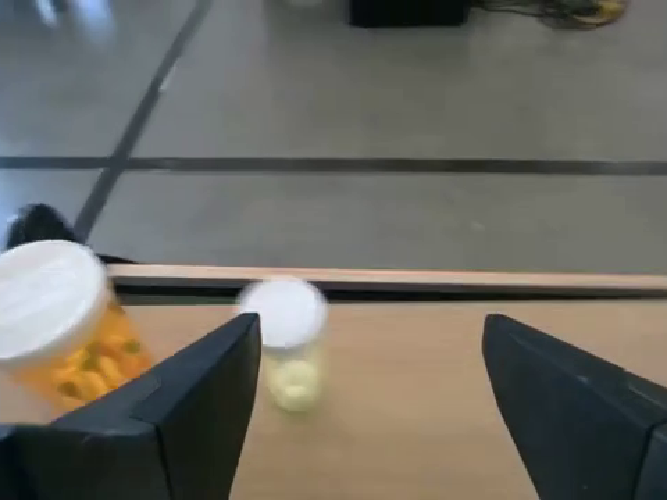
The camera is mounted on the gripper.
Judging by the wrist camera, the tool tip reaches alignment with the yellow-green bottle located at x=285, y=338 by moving down.
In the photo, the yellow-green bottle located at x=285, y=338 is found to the left of the gripper.
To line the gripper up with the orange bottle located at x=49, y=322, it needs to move 0.09 metres left.
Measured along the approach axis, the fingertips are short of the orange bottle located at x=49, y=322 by 0.02 metres.
